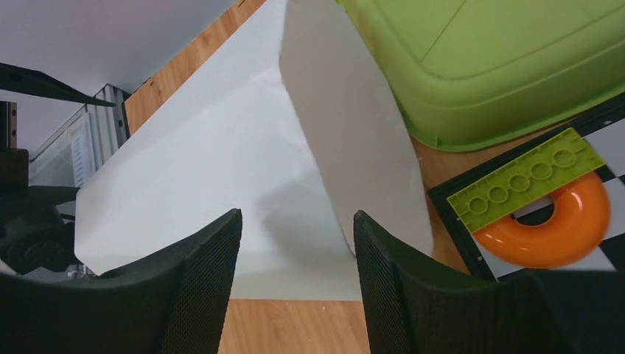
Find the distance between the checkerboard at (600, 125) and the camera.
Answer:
About 23.9 centimetres from the camera.
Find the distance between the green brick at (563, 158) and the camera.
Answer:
About 21.9 centimetres from the camera.
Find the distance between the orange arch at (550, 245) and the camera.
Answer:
About 22.7 centimetres from the camera.
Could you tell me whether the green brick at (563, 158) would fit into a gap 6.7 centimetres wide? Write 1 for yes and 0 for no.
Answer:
1
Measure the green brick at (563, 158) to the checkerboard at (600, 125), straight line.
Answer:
approx 5.5 centimetres
